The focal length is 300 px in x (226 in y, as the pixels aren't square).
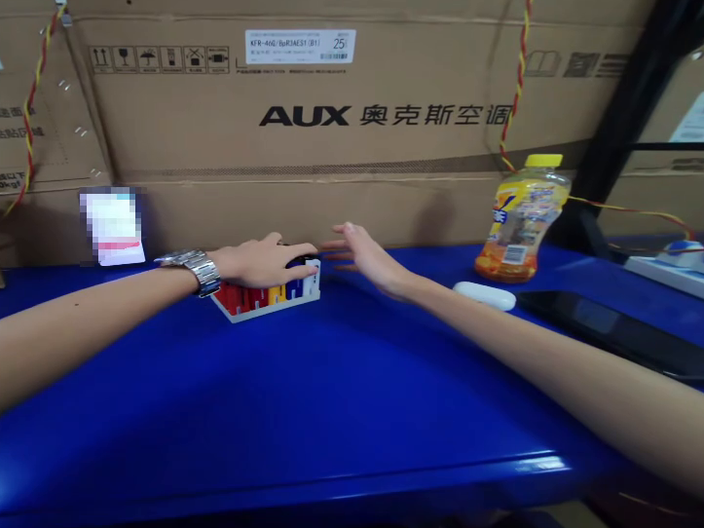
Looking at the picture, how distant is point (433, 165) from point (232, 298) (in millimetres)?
433

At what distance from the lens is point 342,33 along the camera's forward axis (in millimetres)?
362

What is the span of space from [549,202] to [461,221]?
193 millimetres

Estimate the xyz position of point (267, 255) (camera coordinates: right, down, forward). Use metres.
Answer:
(-0.081, -0.009, 0.289)

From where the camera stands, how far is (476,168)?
576 millimetres

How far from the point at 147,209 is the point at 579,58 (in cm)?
70.4

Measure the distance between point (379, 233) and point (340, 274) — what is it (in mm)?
162

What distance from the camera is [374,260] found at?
1.143ft

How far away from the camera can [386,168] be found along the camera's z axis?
50.8cm

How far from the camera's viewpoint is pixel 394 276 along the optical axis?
0.346m

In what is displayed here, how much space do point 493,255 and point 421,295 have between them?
0.216 m

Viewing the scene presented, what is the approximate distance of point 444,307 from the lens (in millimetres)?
331

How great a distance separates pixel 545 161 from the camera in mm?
441

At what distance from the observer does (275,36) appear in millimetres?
335

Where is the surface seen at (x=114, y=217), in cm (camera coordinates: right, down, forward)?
(-36.3, -9.1, 37.9)

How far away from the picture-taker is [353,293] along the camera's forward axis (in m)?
0.431

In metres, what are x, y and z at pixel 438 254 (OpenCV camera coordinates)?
(0.142, -0.028, 0.627)

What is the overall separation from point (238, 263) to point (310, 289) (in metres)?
0.136
